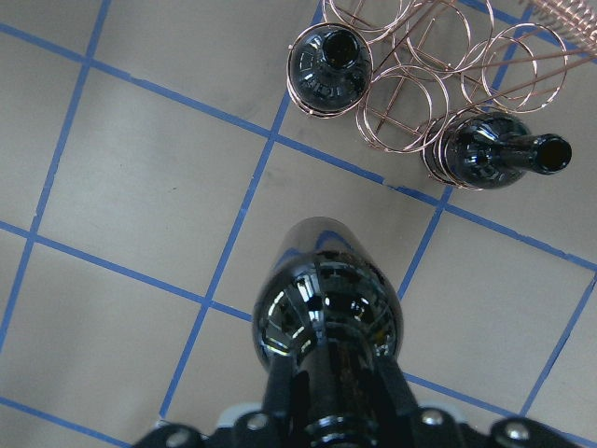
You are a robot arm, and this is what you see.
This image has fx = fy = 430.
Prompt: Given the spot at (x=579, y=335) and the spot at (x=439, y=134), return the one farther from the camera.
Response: the spot at (x=579, y=335)

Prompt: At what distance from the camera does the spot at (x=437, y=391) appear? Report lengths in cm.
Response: 61.6 cm

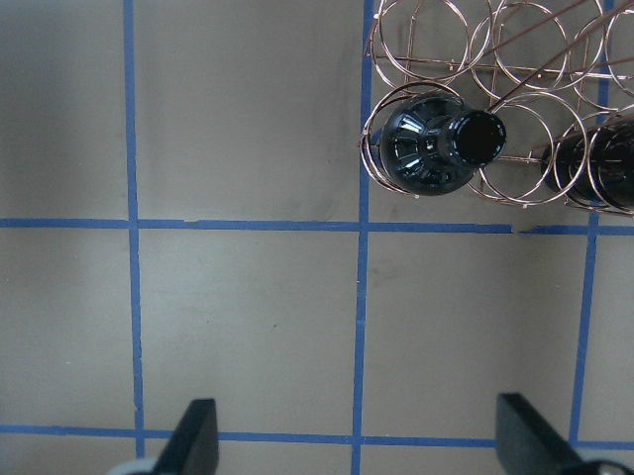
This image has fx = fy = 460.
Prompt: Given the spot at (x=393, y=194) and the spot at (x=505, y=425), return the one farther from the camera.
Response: the spot at (x=393, y=194)

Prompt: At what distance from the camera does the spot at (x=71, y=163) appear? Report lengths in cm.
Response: 48.8 cm

